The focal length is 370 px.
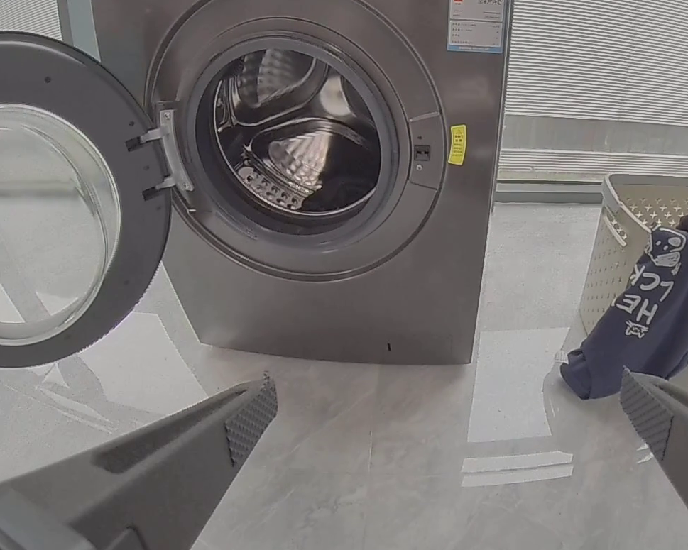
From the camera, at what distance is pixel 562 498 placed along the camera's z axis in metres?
0.498

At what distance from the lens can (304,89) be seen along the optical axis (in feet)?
2.301

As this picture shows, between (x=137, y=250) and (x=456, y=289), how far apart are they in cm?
50.5

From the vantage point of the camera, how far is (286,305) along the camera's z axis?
0.695 meters

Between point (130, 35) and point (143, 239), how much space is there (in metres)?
0.295

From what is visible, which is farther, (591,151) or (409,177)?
(591,151)

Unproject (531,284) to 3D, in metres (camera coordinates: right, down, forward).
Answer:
(0.481, 0.038, 0.886)

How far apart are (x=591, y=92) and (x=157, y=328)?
1502 millimetres

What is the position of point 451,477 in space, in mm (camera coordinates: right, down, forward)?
(159, 345, 576)

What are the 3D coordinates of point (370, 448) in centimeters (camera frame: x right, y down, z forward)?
(3.5, 30.7, 64.3)

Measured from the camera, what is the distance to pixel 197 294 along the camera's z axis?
2.419 feet

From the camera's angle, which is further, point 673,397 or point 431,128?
point 431,128

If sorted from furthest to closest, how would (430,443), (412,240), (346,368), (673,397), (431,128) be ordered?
1. (346,368)
2. (430,443)
3. (412,240)
4. (431,128)
5. (673,397)

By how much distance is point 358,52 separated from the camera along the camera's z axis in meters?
0.399

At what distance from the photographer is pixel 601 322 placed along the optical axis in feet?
1.812

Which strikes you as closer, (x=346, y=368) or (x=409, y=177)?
(x=409, y=177)

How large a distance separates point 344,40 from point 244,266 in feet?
1.336

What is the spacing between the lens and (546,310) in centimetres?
81.2

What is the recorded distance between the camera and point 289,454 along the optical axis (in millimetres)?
656

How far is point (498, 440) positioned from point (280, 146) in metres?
0.735

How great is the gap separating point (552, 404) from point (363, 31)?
2.322 ft

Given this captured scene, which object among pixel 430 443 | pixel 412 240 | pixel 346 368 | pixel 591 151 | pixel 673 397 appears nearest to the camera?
pixel 673 397

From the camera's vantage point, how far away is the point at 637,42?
2.650 ft
